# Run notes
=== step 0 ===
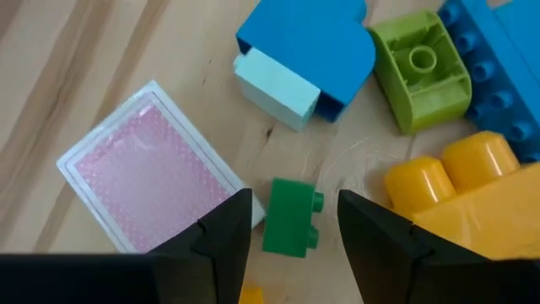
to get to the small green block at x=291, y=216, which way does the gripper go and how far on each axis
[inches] 0.1 inches to the left, 0.5 inches down, 0.2 inches forward
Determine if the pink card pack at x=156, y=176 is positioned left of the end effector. yes
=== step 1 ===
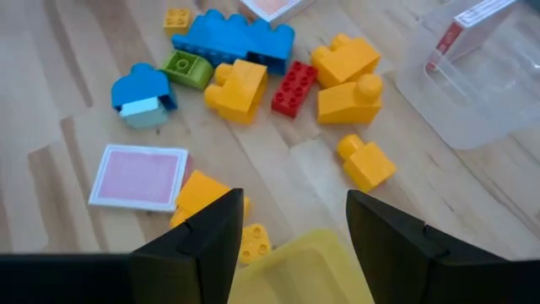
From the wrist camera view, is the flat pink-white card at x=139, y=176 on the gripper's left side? yes
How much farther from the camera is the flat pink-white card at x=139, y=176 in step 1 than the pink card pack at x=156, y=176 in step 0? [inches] 5.8 inches
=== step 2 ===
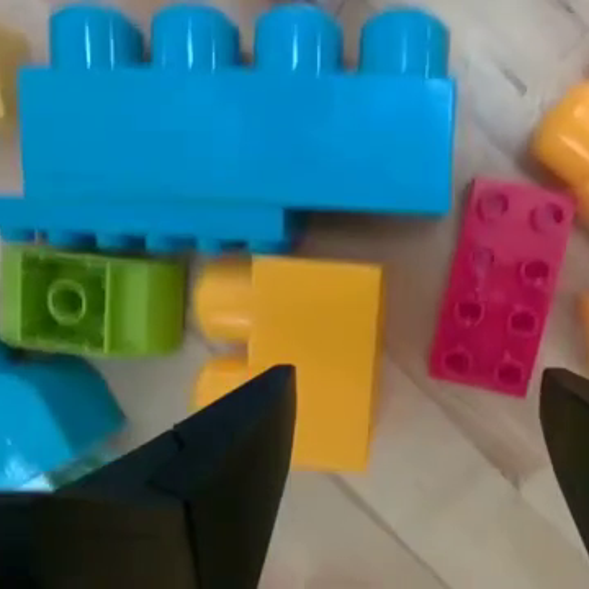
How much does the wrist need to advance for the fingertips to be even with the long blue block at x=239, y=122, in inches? 2.5 inches
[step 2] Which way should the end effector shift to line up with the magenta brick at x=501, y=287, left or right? right
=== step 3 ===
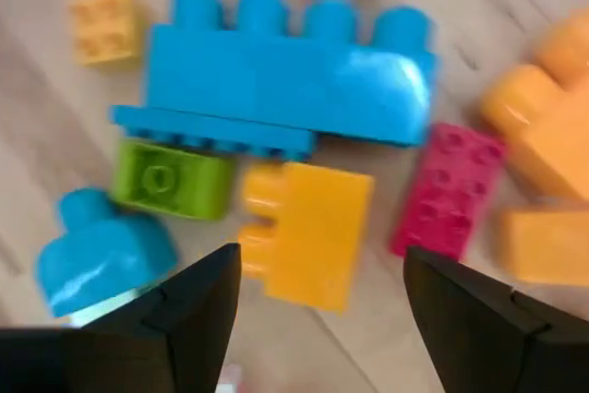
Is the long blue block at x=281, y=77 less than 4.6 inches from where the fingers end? yes
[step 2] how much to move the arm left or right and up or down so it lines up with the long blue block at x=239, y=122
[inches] 1.9 inches to the left, 1.9 inches up
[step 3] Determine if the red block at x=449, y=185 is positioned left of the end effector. no
